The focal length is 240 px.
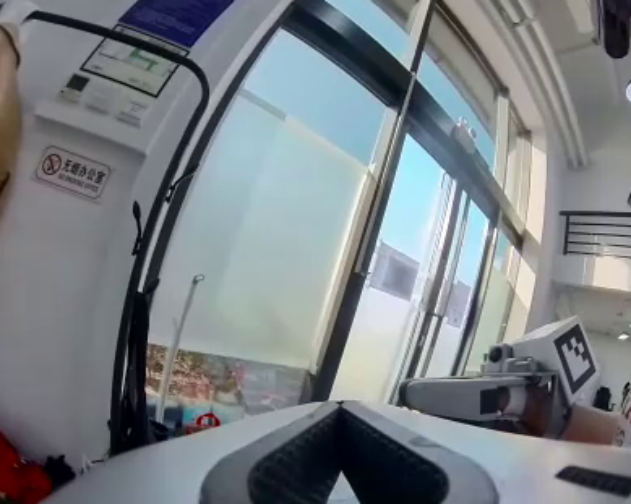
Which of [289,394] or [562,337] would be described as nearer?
[562,337]

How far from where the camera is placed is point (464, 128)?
6.093 ft

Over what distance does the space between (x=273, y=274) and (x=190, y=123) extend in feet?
2.798

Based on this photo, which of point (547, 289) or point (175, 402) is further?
point (547, 289)

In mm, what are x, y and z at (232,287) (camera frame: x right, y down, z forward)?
(-414, 172, 1187)

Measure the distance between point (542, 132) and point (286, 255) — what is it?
4712 millimetres

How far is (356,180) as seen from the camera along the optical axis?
1531 millimetres

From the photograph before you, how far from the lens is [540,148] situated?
2.926 metres

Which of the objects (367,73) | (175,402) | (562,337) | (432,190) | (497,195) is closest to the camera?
(562,337)

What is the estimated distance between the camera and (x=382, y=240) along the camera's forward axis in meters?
1.575

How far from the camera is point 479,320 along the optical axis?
217.5 cm

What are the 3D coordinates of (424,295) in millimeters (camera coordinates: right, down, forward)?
(852, 334, 1776)

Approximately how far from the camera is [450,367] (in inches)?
80.33

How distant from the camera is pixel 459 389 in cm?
14.9

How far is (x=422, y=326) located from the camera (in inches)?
69.17

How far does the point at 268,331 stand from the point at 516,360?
1.237m

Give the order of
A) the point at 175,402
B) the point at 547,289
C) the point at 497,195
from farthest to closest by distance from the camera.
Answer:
1. the point at 547,289
2. the point at 497,195
3. the point at 175,402

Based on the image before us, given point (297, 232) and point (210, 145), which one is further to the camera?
point (297, 232)

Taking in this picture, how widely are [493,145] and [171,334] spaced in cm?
368.3

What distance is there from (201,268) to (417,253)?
4.803ft

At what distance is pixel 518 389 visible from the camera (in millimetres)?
139

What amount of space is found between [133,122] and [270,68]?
3.052 ft

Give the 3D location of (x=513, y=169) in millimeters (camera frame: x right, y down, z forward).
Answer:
(2820, -1299, 2870)
